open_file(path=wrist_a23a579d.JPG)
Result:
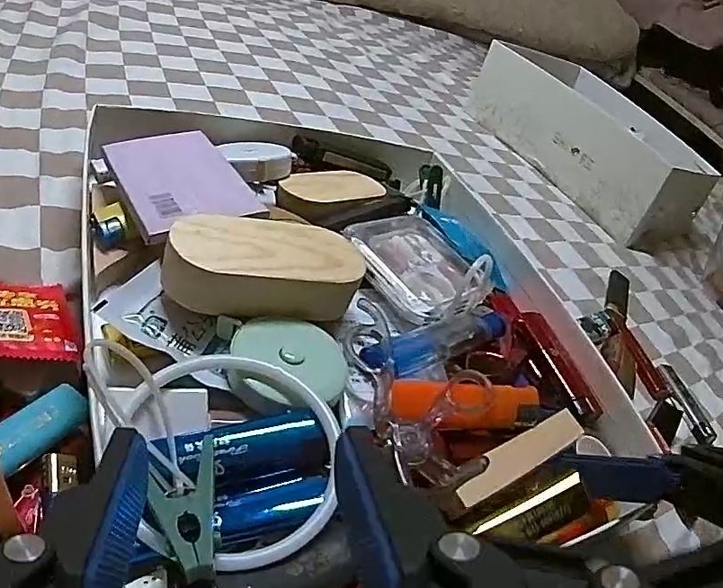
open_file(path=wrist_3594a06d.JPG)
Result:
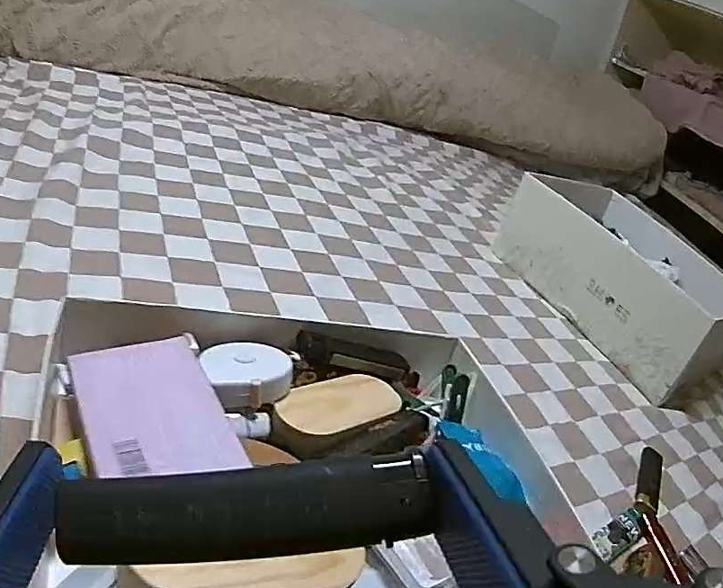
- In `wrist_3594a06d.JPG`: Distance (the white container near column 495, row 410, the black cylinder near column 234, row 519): 0.272 metres
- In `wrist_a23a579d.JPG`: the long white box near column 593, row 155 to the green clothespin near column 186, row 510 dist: 0.613 metres
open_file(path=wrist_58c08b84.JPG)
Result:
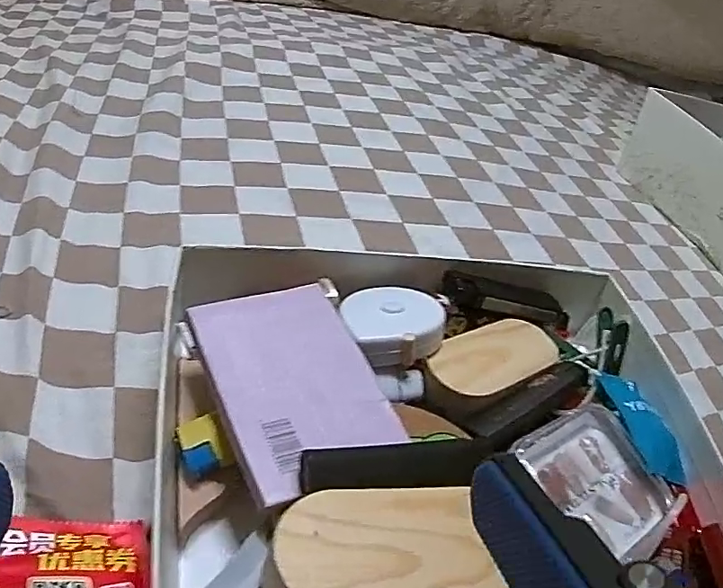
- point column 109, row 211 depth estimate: 0.339 metres
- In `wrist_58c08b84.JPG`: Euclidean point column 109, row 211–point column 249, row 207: 0.098 metres
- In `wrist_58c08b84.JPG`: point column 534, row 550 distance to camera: 0.087 metres
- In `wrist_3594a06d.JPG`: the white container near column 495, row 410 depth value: 0.345 metres
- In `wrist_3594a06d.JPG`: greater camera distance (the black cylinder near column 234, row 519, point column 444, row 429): Point column 444, row 429
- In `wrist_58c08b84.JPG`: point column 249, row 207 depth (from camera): 0.378 metres
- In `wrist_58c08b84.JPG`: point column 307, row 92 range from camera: 0.546 metres
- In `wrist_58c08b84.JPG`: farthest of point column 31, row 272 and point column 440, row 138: Point column 440, row 138
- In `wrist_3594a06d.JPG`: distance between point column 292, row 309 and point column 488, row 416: 0.173 metres
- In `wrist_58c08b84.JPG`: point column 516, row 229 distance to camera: 0.441 metres
